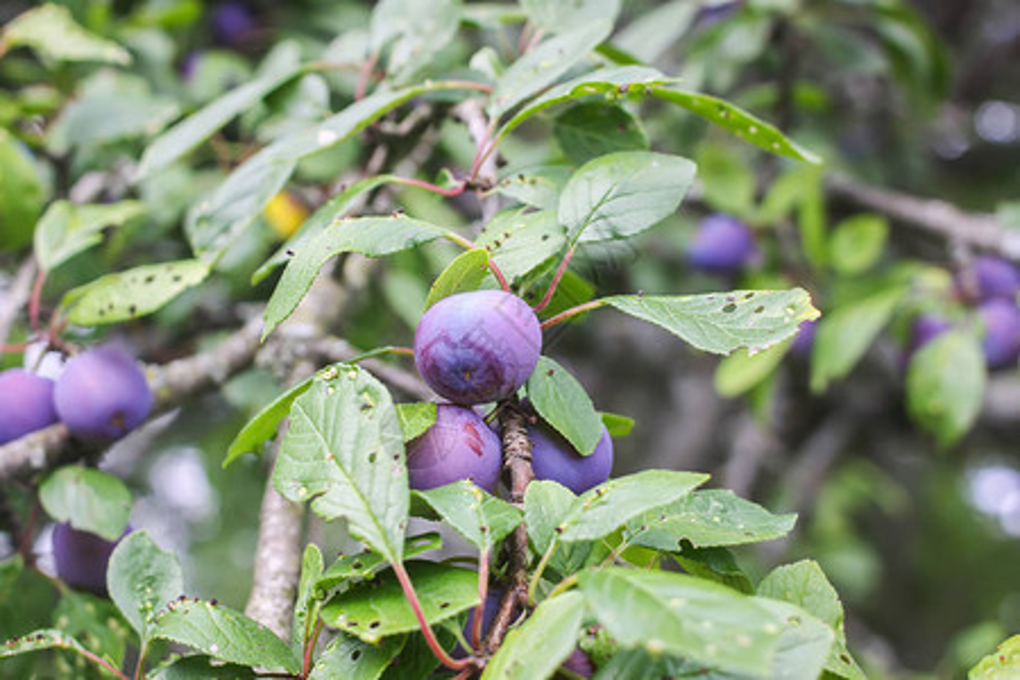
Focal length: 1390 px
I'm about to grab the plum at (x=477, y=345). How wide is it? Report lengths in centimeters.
3.1cm
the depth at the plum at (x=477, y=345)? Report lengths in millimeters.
333mm
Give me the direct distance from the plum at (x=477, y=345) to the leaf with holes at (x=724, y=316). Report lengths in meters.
0.068m
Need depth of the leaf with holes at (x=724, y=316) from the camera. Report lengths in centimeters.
35.8cm
